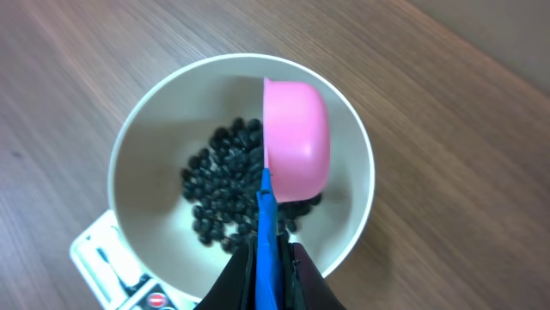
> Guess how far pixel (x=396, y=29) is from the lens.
Its depth is about 0.346 metres.
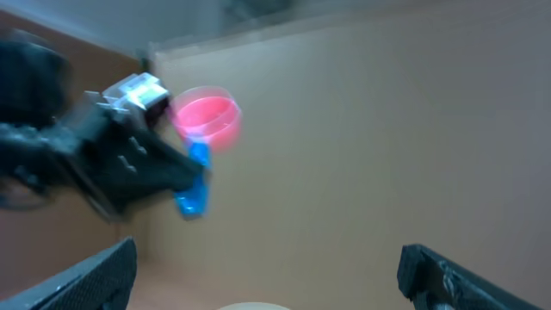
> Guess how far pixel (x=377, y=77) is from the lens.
Its depth is about 0.641 metres.
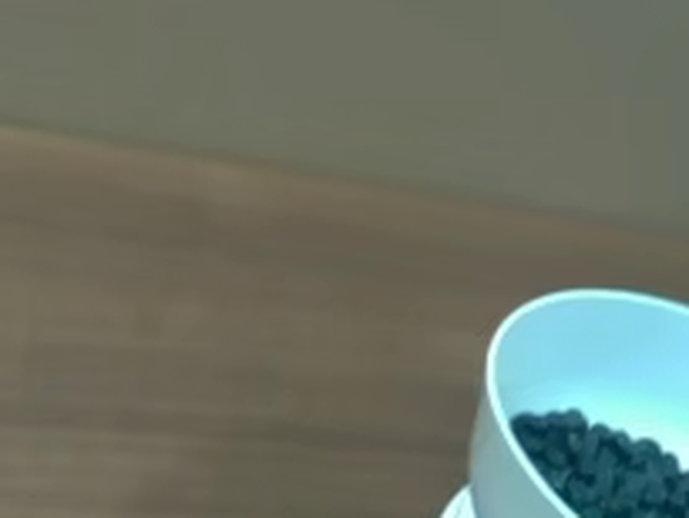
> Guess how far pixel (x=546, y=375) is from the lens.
Its depth is about 0.433 metres.
